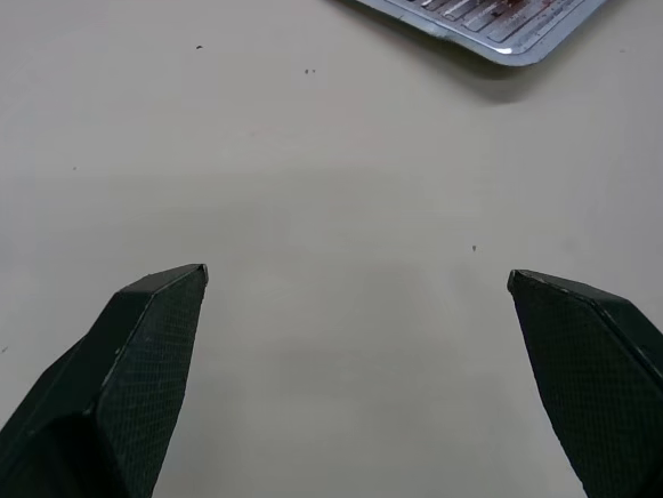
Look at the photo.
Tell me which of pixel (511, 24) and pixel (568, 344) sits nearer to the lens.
Pixel (568, 344)
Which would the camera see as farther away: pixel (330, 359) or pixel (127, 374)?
Pixel (330, 359)
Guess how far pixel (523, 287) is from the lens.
About 9.5 centimeters
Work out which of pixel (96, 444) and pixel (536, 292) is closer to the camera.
Pixel (96, 444)
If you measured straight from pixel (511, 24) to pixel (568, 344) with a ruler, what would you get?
About 16.5 centimeters
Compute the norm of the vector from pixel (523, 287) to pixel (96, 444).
About 8.2 centimeters
